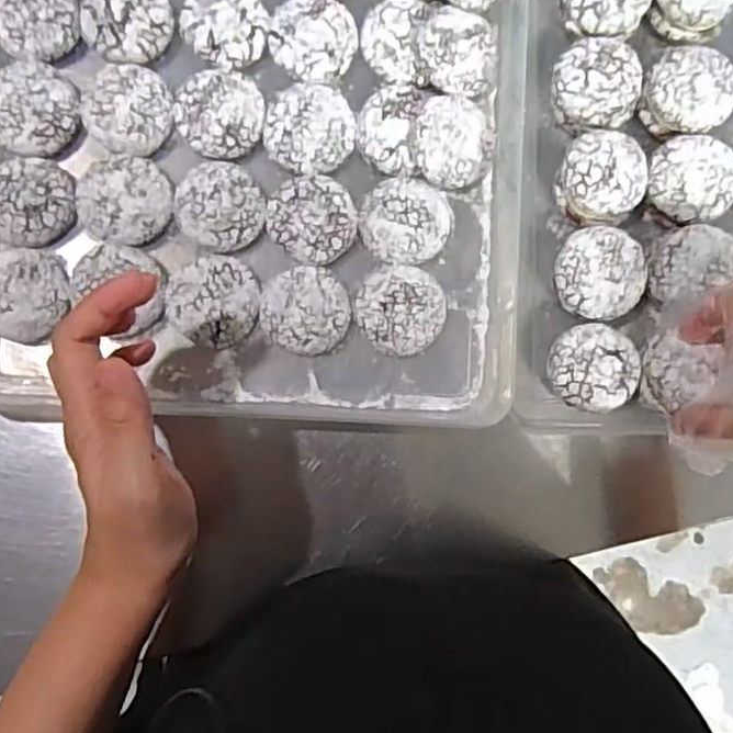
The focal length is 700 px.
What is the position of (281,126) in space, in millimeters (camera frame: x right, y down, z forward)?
(-47, -132, 387)

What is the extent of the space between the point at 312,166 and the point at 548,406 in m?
0.191

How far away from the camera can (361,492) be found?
0.404 metres

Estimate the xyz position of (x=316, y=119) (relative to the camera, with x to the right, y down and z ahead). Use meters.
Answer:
(-0.027, -0.136, 0.387)

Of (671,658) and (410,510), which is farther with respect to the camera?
(671,658)

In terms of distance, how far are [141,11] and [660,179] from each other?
0.979 ft

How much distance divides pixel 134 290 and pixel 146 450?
70 millimetres

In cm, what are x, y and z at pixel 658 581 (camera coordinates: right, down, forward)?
(50.9, 37.3, 121.9)

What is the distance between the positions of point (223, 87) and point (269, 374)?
6.26 inches

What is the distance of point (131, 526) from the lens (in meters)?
0.264

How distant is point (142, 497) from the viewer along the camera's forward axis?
26.2cm

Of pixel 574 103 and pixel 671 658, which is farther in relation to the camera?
pixel 671 658

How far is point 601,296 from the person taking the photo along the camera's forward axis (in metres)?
0.388

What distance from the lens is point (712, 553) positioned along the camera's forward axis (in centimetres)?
123.4

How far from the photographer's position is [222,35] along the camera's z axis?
0.384 m

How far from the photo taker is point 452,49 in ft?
1.267

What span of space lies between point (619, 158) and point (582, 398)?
134 mm

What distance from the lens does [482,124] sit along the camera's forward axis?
0.396 m

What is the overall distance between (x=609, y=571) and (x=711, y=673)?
0.851 ft

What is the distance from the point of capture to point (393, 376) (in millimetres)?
400

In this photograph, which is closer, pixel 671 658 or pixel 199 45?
pixel 199 45
